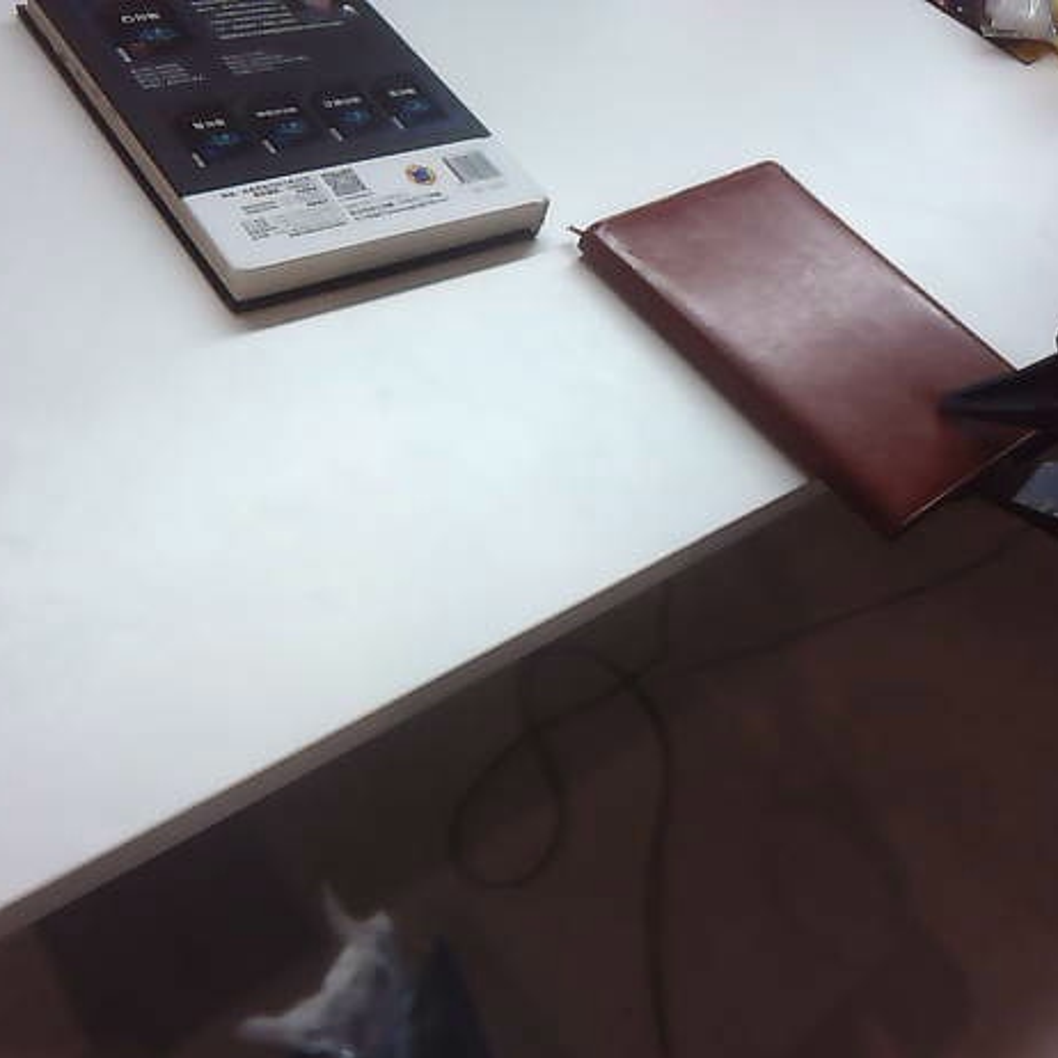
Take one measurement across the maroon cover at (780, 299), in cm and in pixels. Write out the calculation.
Actual span ≈ 21.5 cm
Opposite edges: (672, 197), (970, 478)
Span in pixels = √((970 - 672)² + (478 - 197)²) = 410 px
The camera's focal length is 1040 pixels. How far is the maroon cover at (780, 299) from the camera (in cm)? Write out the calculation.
Depth = focal length · actual span / span in pixels = 1040 · 21.5 / 410 = 54.5 cm
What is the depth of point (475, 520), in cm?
42.8
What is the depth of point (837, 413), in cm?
48.9
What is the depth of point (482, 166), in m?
0.53
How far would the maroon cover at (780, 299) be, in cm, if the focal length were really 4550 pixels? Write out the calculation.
Depth = focal length · actual span / span in pixels = 4550 · 21.5 / 410 = 238.6 cm
